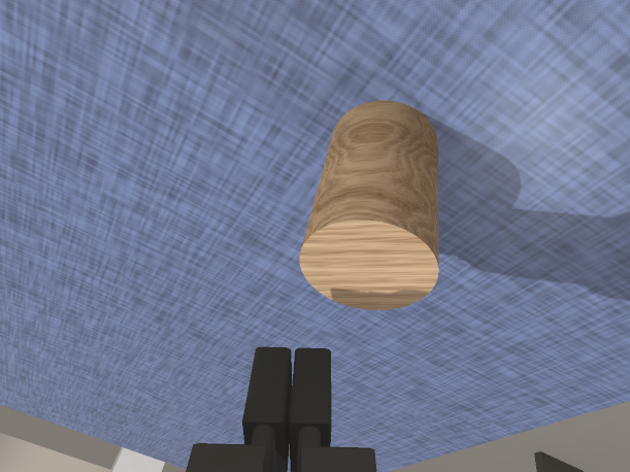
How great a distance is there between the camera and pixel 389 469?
1.398 ft

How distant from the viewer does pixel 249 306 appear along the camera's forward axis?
0.268 meters

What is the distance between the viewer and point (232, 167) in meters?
0.192

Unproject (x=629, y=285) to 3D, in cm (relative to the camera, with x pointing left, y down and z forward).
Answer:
(-13.8, 2.2, 20.1)

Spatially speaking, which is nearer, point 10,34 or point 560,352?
point 10,34

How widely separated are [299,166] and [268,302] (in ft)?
0.336

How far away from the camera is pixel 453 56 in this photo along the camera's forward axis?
0.468ft

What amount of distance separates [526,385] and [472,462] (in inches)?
95.57

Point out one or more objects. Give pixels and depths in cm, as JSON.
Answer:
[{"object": "cylinder", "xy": [375, 210], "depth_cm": 12.0}]

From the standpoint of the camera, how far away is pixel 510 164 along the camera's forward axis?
0.548 ft

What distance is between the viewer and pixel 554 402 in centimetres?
28.4

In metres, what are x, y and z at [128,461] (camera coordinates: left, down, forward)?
(0.534, 0.643, 1.311)

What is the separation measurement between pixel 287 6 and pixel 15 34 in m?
0.102

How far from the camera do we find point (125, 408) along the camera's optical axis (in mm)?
436

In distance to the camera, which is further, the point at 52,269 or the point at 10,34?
the point at 52,269

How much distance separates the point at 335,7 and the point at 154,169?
0.352 ft

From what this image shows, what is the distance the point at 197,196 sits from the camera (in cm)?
20.9
